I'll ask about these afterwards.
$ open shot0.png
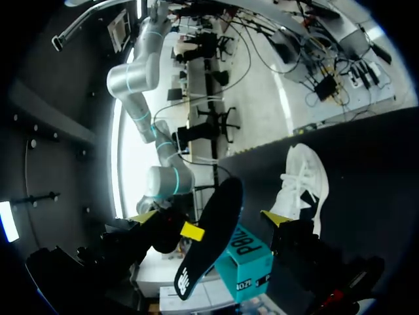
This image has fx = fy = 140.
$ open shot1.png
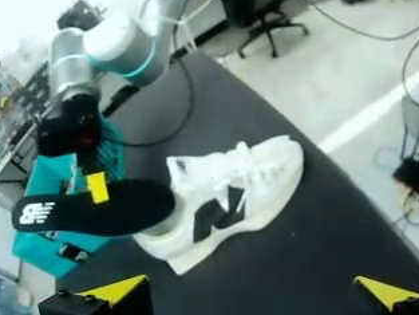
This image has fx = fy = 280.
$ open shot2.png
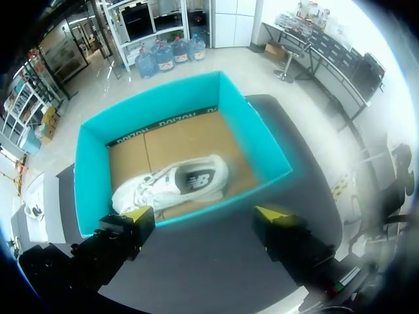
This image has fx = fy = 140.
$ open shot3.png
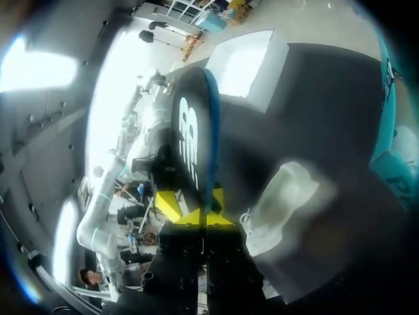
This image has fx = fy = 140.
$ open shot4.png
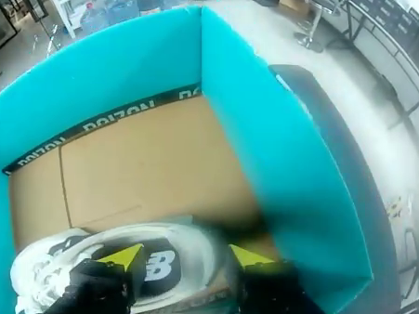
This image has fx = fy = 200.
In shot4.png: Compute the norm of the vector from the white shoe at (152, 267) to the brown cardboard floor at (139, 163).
Going straight from the white shoe at (152, 267) to the brown cardboard floor at (139, 163) covers 0.14m.
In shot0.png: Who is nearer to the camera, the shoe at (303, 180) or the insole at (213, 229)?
In the comparison between the shoe at (303, 180) and the insole at (213, 229), the closer to the camera is the insole.
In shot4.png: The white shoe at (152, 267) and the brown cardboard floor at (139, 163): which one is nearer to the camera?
Of the white shoe at (152, 267) and the brown cardboard floor at (139, 163), the one in front from the camera's view is the white shoe.
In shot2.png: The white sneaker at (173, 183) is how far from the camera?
The white sneaker at (173, 183) is at a depth of 0.23m.
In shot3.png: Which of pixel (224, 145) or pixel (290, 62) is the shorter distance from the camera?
The nearer to the camera, of pixel (224, 145) and pixel (290, 62), is pixel (290, 62).
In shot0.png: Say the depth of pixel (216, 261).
The distance between the lens and pixel (216, 261) is 0.71m.
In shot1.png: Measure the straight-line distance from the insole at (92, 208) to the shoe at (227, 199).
The real-world distance between the insole at (92, 208) and the shoe at (227, 199) is approximately 0.19m.
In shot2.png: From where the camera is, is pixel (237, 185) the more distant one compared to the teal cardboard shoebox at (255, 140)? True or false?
True.
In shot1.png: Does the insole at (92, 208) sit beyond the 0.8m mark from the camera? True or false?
False.
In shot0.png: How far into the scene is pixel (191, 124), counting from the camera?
The scene depth at pixel (191, 124) is 2.78m.
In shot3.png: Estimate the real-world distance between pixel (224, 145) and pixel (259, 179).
The actual distance between pixel (224, 145) and pixel (259, 179) is close to 0.21m.
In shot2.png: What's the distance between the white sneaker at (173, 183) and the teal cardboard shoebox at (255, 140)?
The distance from the white sneaker at (173, 183) to the teal cardboard shoebox at (255, 140) is 0.19m.
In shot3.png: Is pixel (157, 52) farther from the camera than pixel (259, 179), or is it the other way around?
Comparing pixel (157, 52) with pixel (259, 179), the object at greater depth is pixel (157, 52).
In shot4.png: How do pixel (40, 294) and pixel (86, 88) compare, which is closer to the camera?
Checking pixel (40, 294) against pixel (86, 88), the one with less depth is pixel (40, 294).
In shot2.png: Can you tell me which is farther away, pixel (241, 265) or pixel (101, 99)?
Depth comparison of pixel (241, 265) and pixel (101, 99): the farther is pixel (101, 99).
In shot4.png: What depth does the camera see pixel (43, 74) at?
The camera is separated from pixel (43, 74) by 0.14m.
